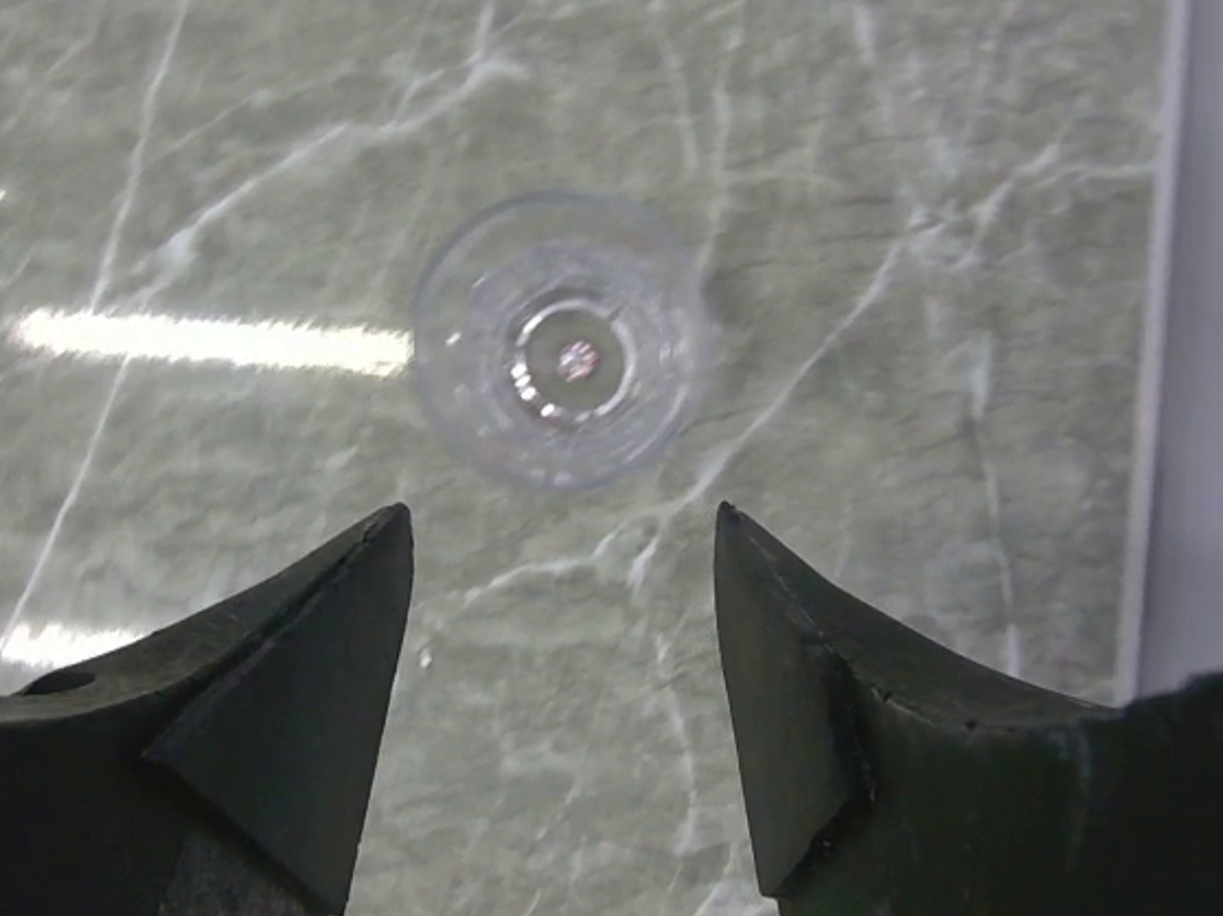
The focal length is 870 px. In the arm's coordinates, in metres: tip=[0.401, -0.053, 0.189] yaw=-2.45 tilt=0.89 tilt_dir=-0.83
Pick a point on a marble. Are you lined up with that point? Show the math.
Marble: at (189, 115)
Going straight down, the gripper lands at: (608, 477)
Offset right in the picture ≈ -0.162 m
Offset up in the picture ≈ 0.141 m
Picture right, in the arm's axes = (cos(yaw), sin(yaw)) = (cos(-2.45), sin(-2.45)) = (-0.770, -0.638)
Picture up, in the arm's axes = (-sin(yaw), cos(yaw)) = (0.638, -0.770)
Move = offset right × picture right + offset up × picture up = -0.162 × (-0.770, -0.638) + 0.141 × (0.638, -0.770) = (0.215, -0.005) m
New position = tip + move = (0.401, -0.053) + (0.215, -0.005) = (0.616, -0.058) m
Length of the move = √(0.215² + (-0.005)²) = 0.215 m
Lined up (within 0.02 m)? 0.215 ≥ 0.02, so no
